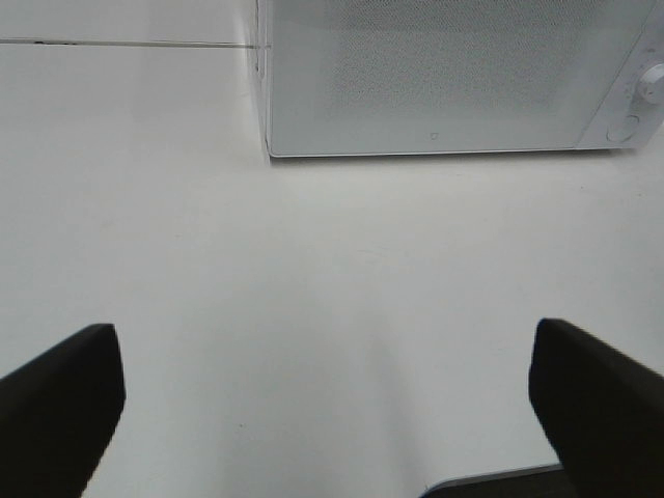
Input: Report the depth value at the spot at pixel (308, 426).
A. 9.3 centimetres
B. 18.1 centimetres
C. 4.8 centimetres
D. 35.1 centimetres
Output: D. 35.1 centimetres
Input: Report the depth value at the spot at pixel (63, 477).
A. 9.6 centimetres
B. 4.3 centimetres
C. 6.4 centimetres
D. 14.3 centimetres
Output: A. 9.6 centimetres
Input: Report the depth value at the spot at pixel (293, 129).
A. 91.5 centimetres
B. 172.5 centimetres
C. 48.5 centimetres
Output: C. 48.5 centimetres
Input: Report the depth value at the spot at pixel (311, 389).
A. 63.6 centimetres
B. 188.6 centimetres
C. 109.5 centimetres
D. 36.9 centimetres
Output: D. 36.9 centimetres
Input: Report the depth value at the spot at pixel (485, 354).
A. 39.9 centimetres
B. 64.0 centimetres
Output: A. 39.9 centimetres
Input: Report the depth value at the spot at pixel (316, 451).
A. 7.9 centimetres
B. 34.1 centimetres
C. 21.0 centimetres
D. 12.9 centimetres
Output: B. 34.1 centimetres
